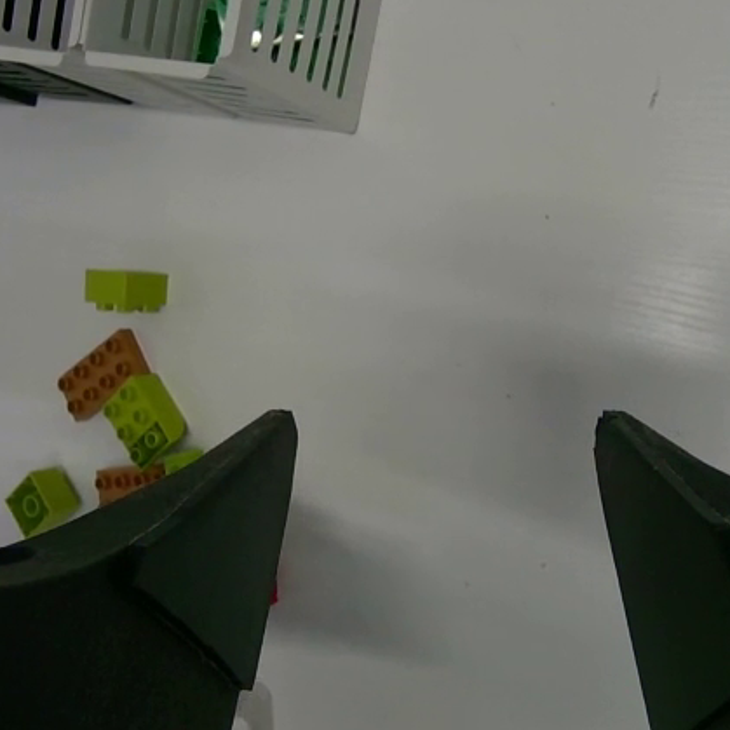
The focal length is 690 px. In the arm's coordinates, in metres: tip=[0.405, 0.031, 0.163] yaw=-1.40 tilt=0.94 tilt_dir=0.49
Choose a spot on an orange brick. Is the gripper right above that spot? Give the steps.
Orange brick: at (117, 359)
Spot straight below the gripper: (601, 378)
Gap right in the picture: about -0.288 m
Gap up in the picture: about 0.005 m
Picture right, in the arm's axes = (cos(yaw), sin(yaw)) = (cos(-1.40), sin(-1.40)) = (0.170, -0.985)
Picture up, in the arm's axes = (-sin(yaw), cos(yaw)) = (0.985, 0.170)
Move = gap right * picture right + gap up * picture up = -0.288 * (0.170, -0.985) + 0.005 * (0.985, 0.170) = (-0.044, 0.285) m
Goal = tip + move = (0.405, 0.031) + (-0.044, 0.285) = (0.361, 0.316) m
Length of the move = sqrt((-0.044)^2 + 0.285^2) = 0.288 m
Lined up (within 0.02 m)? 0.288 >= 0.02, so no
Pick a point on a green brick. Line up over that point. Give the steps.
Green brick: at (44, 500)
Spot straight below the gripper: (601, 378)
Gap right in the picture: about -0.340 m
Gap up in the picture: about -0.083 m
Picture right, in the arm's axes = (cos(yaw), sin(yaw)) = (cos(-1.40), sin(-1.40)) = (0.170, -0.985)
Picture up, in the arm's axes = (-sin(yaw), cos(yaw)) = (0.985, 0.170)
Move = gap right * picture right + gap up * picture up = -0.340 * (0.170, -0.985) + (-0.083) * (0.985, 0.170) = (-0.140, 0.321) m
Goal = tip + move = (0.405, 0.031) + (-0.140, 0.321) = (0.265, 0.352) m
Length of the move = sqrt((-0.140)^2 + 0.321^2) = 0.350 m
Lined up already (within 0.02 m)? 0.350 >= 0.02, so no
